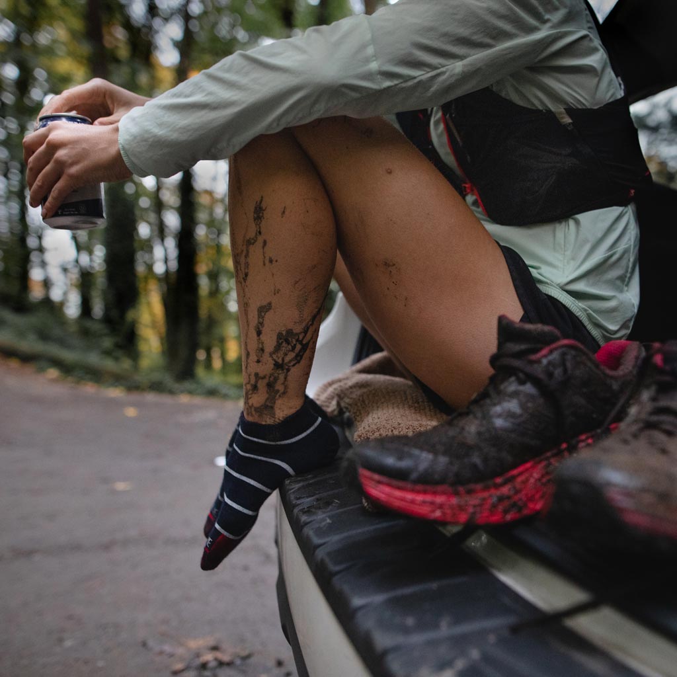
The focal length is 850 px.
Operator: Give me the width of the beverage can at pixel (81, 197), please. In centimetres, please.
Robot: Somewhere near 6.5 centimetres.
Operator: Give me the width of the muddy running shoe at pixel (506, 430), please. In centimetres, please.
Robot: Somewhere near 9.9 centimetres.
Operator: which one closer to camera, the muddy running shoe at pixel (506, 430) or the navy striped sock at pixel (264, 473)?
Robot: The muddy running shoe, it seems.
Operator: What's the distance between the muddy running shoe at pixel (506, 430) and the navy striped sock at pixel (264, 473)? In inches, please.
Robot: It comes to 11.9 inches.
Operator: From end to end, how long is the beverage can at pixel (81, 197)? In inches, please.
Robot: Approximately 5.1 inches.
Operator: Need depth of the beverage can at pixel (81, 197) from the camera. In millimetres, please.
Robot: Depth: 932 millimetres.
